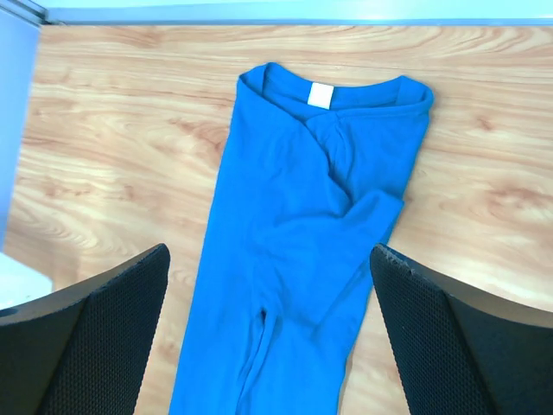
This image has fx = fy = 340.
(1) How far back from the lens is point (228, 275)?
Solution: 399 mm
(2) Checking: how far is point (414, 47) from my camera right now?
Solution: 328 mm
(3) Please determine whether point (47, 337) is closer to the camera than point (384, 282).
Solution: yes
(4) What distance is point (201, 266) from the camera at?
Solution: 416 mm
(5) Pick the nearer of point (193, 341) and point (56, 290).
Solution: point (193, 341)
